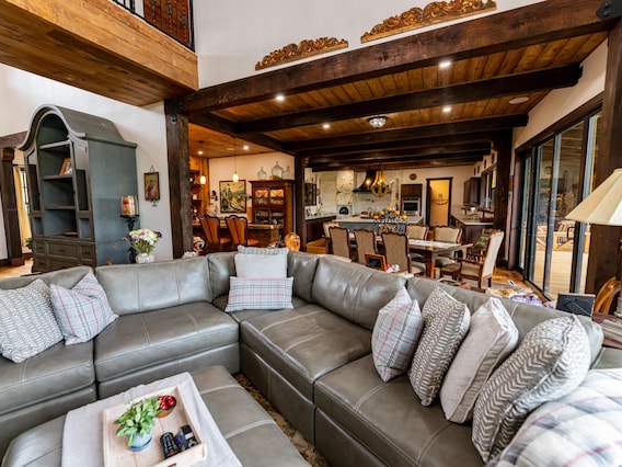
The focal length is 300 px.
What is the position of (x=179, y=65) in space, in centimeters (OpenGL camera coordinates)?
(-157, 199, -347)

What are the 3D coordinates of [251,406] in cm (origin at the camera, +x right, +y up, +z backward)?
(-28, -79, -136)

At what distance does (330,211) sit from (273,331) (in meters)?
9.42

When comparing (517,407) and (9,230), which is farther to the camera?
(9,230)

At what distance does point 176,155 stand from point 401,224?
13.7ft

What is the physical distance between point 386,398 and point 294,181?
689 centimetres

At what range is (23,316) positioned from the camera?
5.54 feet

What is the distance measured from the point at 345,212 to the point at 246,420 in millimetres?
10803

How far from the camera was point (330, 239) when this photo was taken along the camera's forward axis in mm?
5038

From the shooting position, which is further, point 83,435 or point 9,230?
point 9,230

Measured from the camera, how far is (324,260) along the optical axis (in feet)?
8.64

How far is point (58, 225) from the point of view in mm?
4565

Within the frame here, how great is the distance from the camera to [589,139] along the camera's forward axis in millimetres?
2998

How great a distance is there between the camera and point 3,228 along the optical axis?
5.97 m

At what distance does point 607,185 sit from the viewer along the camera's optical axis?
4.55 feet

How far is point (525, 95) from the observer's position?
4.05 m

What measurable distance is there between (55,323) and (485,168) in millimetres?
9210

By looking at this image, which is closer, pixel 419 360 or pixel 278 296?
pixel 419 360

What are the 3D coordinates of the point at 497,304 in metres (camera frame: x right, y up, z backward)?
(0.83, -0.32, -1.37)

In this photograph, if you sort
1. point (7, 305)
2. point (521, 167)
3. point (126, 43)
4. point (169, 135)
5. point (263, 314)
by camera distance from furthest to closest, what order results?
1. point (521, 167)
2. point (169, 135)
3. point (126, 43)
4. point (263, 314)
5. point (7, 305)

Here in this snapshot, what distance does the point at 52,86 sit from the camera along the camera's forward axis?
498 cm

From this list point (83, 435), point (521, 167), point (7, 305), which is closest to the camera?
point (83, 435)

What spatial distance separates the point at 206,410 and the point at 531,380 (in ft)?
3.87
